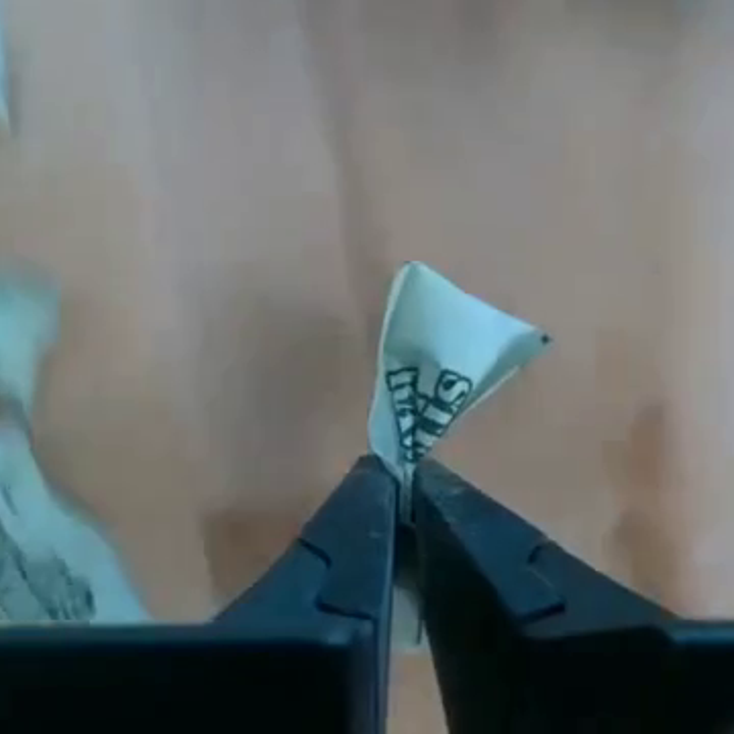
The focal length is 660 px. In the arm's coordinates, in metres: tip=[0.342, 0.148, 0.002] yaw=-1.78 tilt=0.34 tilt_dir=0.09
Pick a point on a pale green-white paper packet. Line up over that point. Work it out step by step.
Pale green-white paper packet: at (459, 345)
Spot straight below the gripper: (407, 467)
Error right in the image ≈ 0.008 m
Error up in the image ≈ 0.023 m
Image right, in the arm's axes = (cos(yaw), sin(yaw)) = (cos(-1.78), sin(-1.78)) = (-0.208, -0.978)
Image up, in the arm's axes = (-sin(yaw), cos(yaw)) = (0.978, -0.208)
Move = error right × image right + error up × image up = 0.008 × (-0.208, -0.978) + 0.023 × (0.978, -0.208) = (0.021, -0.013) m
Target = tip + move = (0.342, 0.148) + (0.021, -0.013) = (0.363, 0.135) m
Length of the move = √(0.021² + (-0.013)²) = 0.025 m
Lined up to begin with (within 0.02 m)? 0.025 ≥ 0.02, so no
